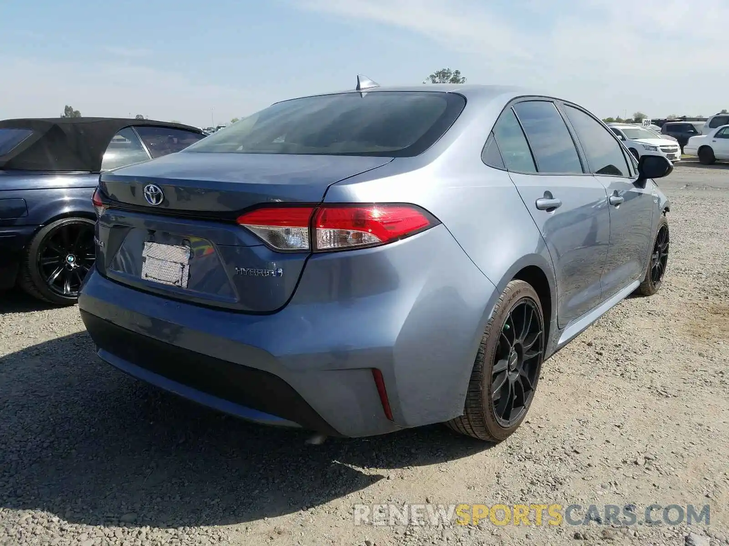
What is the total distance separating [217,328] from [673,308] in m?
3.91

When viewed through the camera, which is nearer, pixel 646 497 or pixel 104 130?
pixel 646 497

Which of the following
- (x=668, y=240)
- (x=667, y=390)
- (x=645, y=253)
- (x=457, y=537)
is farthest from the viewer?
(x=668, y=240)

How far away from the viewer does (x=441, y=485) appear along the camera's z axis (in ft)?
7.72

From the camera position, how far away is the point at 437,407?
2.19 meters

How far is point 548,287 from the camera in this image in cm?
279

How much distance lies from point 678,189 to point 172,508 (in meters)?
15.0

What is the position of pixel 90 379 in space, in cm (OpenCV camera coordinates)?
(-150, 59, 328)

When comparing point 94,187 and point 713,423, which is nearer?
point 713,423

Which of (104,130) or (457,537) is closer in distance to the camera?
(457,537)

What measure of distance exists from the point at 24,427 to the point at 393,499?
1757 millimetres

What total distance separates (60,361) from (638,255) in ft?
12.4

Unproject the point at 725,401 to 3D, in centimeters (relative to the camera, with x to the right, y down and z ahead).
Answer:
(186, 66, 308)

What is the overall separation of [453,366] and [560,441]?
0.85 meters

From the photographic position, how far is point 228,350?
2000mm

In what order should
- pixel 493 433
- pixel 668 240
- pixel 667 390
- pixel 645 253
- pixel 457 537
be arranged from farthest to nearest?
pixel 668 240, pixel 645 253, pixel 667 390, pixel 493 433, pixel 457 537

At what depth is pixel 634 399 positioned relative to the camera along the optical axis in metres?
3.10

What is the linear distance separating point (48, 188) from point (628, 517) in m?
4.26

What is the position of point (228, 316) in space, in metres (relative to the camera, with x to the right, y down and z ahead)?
(-0.46, 0.15, 2.03)

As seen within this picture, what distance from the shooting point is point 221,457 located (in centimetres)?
254

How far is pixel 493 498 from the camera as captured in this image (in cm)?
227

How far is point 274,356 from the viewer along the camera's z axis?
75.9 inches

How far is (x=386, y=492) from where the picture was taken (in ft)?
7.60
